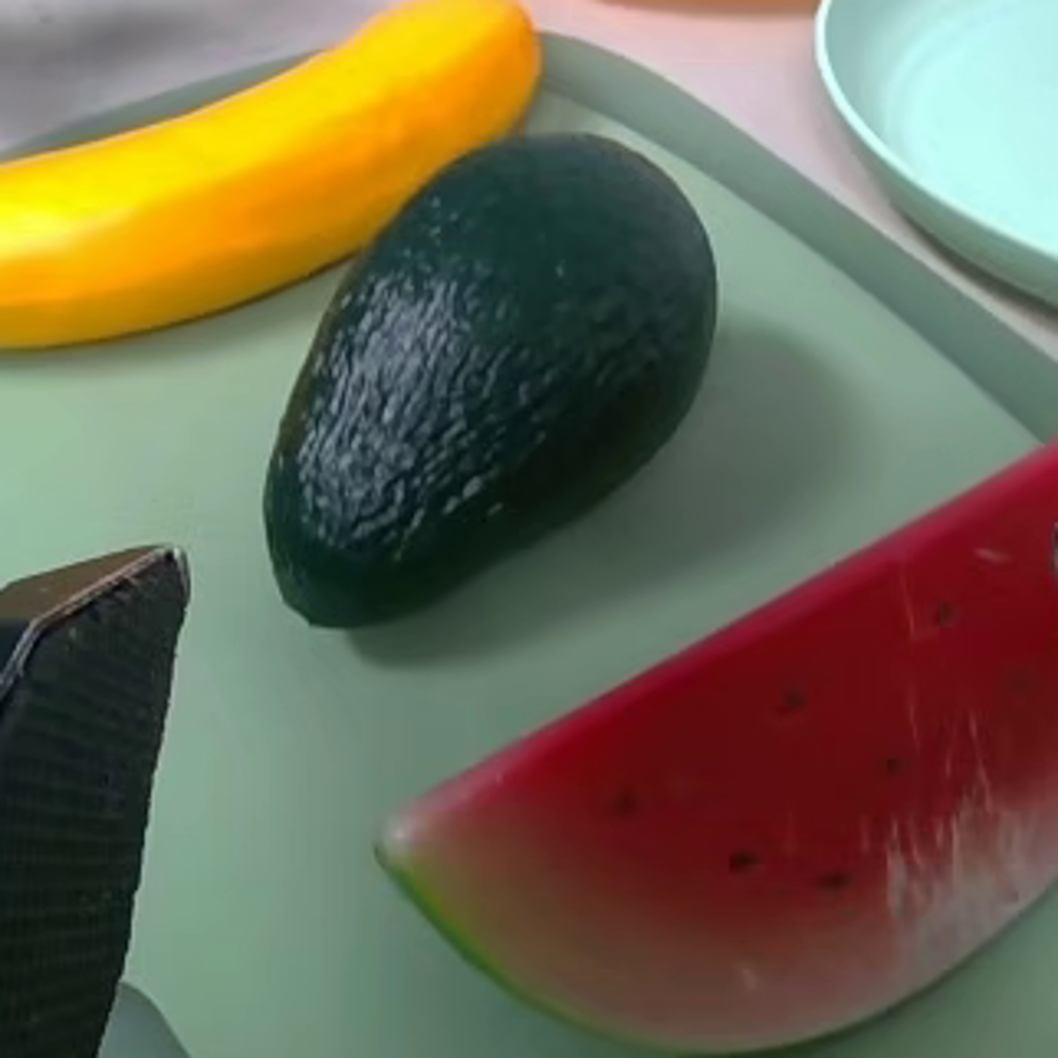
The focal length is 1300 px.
**Question:** Suppose a robot must pull the watermelon, not push it, so it lines up with the image centre. Which side of the watermelon should the gripper hold, right or left?
**Answer:** left

**Question:** If a reach ended at the avocado instead of the watermelon, which way must the arm go to fix it, left or right?
**Answer:** right

